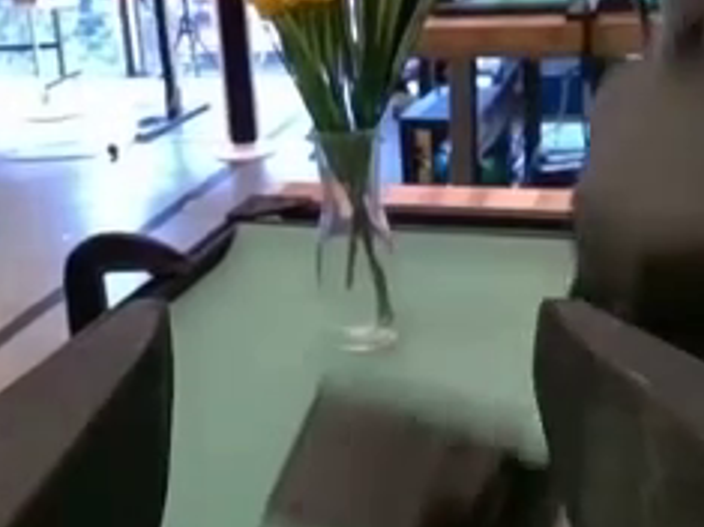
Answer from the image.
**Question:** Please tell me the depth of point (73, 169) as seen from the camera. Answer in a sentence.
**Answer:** The distance from the camera to point (73, 169) is 163.2 inches.

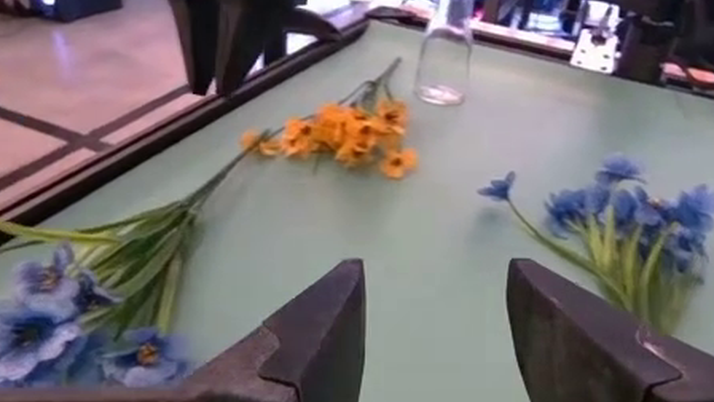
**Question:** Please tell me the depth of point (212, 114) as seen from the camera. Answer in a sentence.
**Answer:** The distance from the camera to point (212, 114) is 18.6 inches.

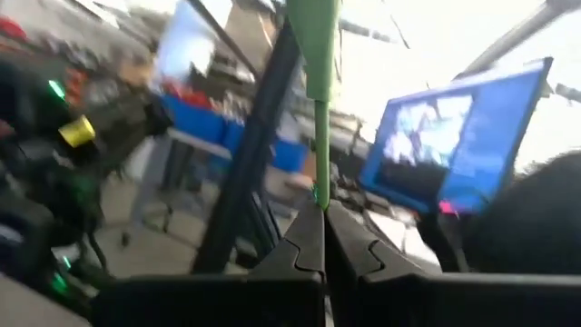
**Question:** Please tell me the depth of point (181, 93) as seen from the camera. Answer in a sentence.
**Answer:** The distance from the camera to point (181, 93) is 73.2 inches.

